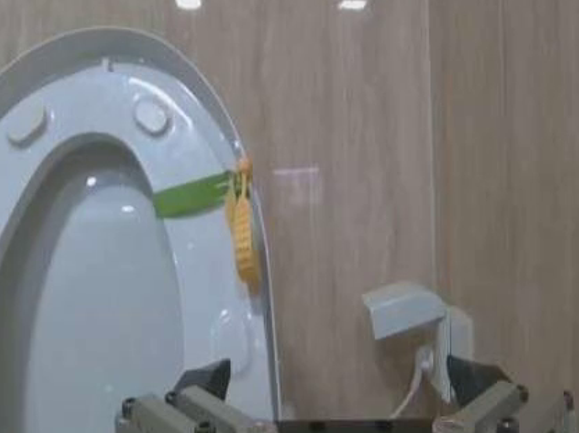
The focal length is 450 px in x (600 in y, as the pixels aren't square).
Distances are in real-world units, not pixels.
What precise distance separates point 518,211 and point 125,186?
47.7cm

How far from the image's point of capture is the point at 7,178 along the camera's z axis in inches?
19.16

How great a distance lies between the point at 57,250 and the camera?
514 mm

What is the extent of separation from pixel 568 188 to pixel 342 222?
0.383m

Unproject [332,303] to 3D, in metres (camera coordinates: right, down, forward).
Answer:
(0.075, 0.112, 0.764)

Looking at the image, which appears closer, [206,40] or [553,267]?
[553,267]

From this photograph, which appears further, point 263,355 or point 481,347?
point 481,347

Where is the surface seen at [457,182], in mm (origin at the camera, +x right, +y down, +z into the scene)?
(280, -43, 730)

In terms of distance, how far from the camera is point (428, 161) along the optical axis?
0.785 m

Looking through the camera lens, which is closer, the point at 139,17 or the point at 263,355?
the point at 263,355

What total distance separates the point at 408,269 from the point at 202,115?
0.428 m

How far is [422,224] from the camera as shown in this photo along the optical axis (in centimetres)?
77.4

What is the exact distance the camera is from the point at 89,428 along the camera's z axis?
483mm

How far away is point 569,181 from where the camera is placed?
44.6 centimetres

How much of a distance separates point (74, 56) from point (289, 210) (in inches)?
14.27

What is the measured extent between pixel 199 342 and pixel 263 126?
1.355 ft

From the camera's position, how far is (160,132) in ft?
1.630

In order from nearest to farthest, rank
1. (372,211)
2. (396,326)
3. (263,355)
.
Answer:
1. (263,355)
2. (396,326)
3. (372,211)

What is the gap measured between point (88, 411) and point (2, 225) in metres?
0.167

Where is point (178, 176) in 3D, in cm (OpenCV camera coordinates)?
(-11.5, -3.1, 47.9)

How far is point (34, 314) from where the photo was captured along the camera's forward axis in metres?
0.497

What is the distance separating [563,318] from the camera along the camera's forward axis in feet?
1.503

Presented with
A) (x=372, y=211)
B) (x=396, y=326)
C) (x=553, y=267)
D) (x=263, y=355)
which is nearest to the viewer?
(x=263, y=355)
